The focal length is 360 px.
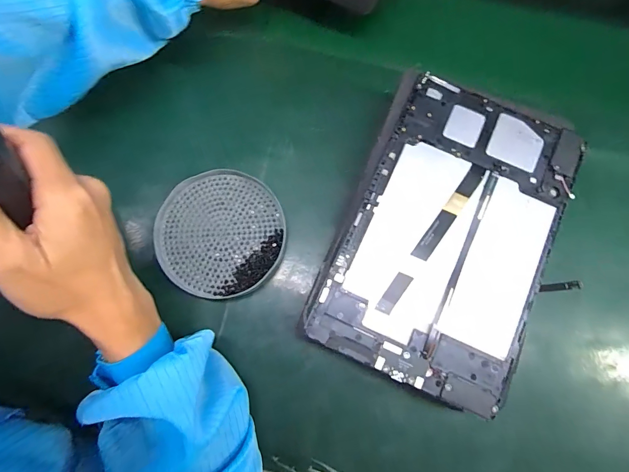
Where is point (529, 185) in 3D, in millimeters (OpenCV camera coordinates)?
(176, -41, 295)

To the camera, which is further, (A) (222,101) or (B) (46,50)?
(A) (222,101)

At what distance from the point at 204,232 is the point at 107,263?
116 mm

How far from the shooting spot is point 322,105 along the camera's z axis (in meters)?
0.360

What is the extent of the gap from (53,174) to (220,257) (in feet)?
0.495

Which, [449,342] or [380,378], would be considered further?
[380,378]

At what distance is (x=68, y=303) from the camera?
0.677ft

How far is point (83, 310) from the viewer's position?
0.695ft

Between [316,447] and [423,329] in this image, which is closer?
[423,329]

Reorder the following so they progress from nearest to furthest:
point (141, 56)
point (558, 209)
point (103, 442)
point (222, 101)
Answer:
point (103, 442) → point (558, 209) → point (141, 56) → point (222, 101)

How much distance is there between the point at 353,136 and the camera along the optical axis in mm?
346

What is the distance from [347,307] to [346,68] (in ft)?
0.821

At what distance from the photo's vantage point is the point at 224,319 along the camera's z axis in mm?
324

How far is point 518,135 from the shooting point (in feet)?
0.998

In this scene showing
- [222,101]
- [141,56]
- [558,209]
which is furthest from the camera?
[222,101]

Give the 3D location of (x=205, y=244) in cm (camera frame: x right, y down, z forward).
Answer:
(-9.9, 0.8, 32.7)

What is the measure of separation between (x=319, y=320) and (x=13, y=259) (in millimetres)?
187

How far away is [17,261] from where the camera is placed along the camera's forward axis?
18.3 cm

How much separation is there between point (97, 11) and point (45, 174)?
161mm

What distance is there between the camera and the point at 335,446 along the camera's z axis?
0.304m

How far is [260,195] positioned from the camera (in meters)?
0.334

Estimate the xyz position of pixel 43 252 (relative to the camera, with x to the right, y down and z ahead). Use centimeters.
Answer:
(-14.3, 0.9, 19.1)

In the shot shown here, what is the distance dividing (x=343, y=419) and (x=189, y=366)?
151 mm
